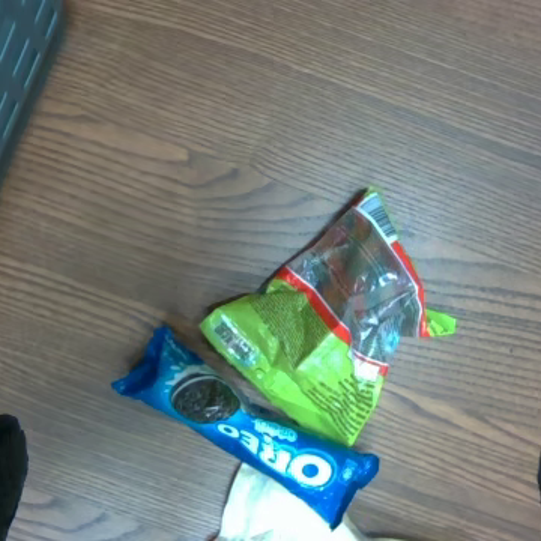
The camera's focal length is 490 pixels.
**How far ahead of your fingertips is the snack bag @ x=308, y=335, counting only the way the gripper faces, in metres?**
I'd say 0.220 m.

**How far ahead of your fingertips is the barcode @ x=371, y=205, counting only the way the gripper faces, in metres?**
I'd say 0.273 m.

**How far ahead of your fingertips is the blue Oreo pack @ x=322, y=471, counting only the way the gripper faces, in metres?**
I'd say 0.175 m.

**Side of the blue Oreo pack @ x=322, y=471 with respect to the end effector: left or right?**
Right, that's it.

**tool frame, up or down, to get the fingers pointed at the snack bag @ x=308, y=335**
Shift down.

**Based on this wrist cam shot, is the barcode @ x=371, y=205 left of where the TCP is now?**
no

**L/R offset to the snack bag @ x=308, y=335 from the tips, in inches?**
Close to 0.9 in right.

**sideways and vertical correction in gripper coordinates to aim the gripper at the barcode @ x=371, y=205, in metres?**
Shift 0.071 m right and 0.041 m down.

